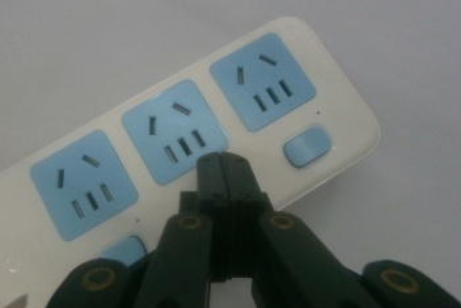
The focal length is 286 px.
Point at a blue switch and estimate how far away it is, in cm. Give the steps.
Location: (307, 145)
Edge pixels: (287, 159), (327, 135)
Size in pixels = √((327 - 287)² + (159 - 135)²) = 47 px
Physical size ≈ 1.9 cm
Depth = focal length × physical size / size in pixels = 286 × 1.9 / 47 = 11.6 cm
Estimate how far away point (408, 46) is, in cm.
15.2
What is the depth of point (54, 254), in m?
0.107
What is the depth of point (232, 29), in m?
0.156
